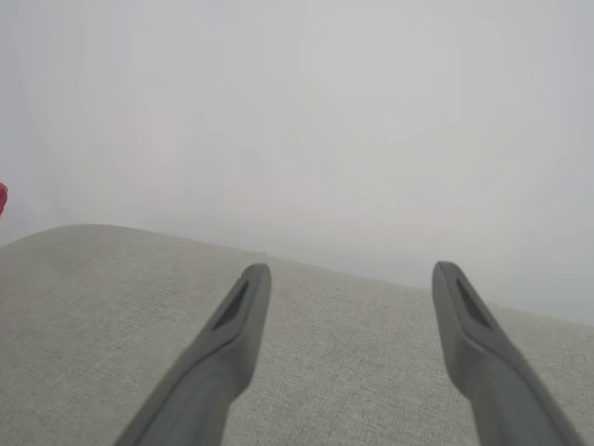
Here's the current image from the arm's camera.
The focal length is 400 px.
camera-nearest of pixel (268, 219) and pixel (335, 320): Pixel (335, 320)
estimated depth of pixel (170, 415): 71 millimeters
range pixel (335, 320) to pixel (504, 25): 329 millimeters
closest to lens, pixel (394, 95) or pixel (504, 25): Pixel (504, 25)
viewer distance to pixel (401, 20): 413 millimeters
pixel (325, 356) camera range: 311 millimeters
pixel (268, 219) → pixel (401, 20) length: 339 millimeters
